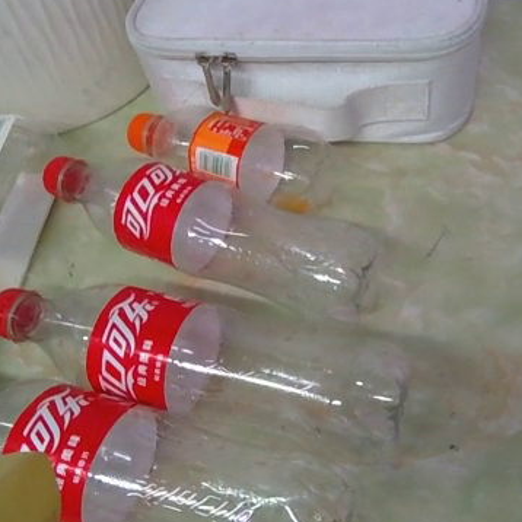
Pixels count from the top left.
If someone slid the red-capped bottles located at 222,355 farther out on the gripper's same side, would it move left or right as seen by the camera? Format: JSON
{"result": "left"}
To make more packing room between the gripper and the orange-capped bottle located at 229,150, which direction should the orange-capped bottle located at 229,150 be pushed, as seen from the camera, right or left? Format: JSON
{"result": "left"}
